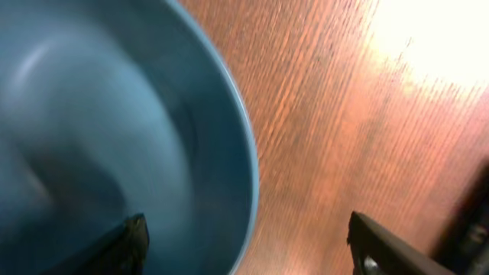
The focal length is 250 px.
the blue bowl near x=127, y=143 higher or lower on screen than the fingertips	Higher.
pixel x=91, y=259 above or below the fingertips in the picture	Below.
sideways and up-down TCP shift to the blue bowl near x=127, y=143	7 cm left and 0 cm up.
